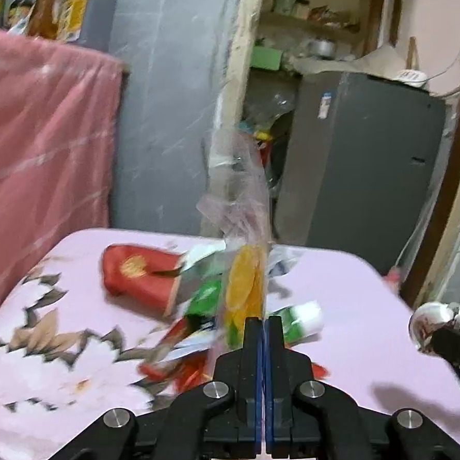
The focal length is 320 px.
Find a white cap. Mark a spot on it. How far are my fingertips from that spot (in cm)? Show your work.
Where the fingertips would meet: pixel (257, 328), depth ≈ 13.1 cm
White cap: pixel (309, 313), depth ≈ 27.8 cm
Ahead = object depth - fingertip depth = 27.8 - 13.1 = 14.7 cm
Right of the fingertips ≈ 4.6 cm
Down from the fingertips ≈ 2.6 cm
Distance = √(ahead² + right² + down²) = √(14.7² + 4.6² + 2.6²) = 15.6 cm
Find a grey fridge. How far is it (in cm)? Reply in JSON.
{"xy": [364, 143], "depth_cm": 105.3}
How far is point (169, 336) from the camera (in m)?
0.25
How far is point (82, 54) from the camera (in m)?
0.33
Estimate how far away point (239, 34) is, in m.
0.56
